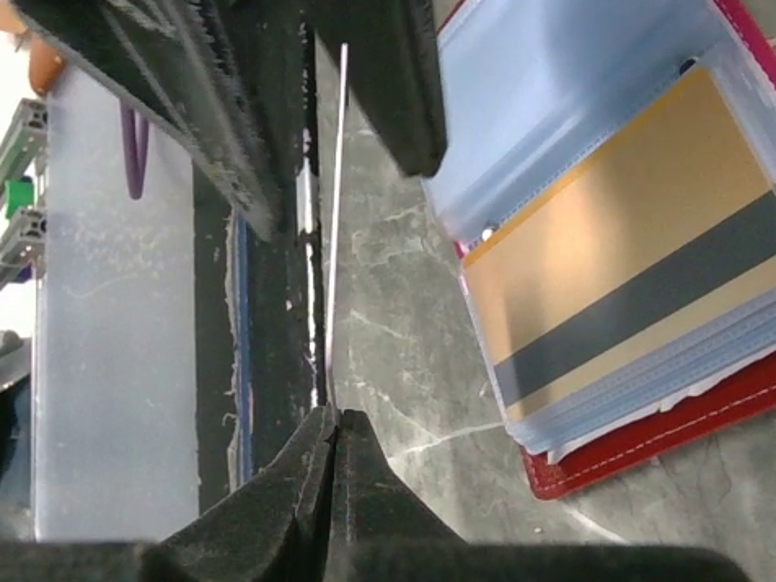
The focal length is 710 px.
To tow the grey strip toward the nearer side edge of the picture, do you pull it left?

No.

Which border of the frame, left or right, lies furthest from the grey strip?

Left.

